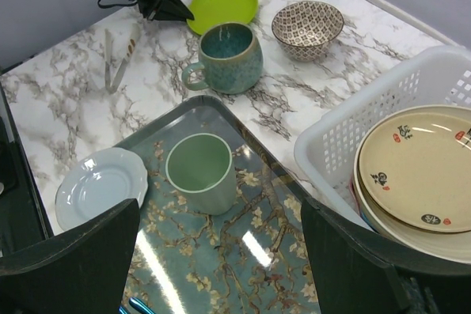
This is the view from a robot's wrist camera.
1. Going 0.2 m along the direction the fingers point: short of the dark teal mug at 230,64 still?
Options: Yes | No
Yes
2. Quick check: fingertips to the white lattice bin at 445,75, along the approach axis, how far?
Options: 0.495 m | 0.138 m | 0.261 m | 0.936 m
0.261 m
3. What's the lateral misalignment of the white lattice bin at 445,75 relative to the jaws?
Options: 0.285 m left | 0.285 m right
0.285 m right
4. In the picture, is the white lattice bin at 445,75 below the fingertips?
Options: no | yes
no
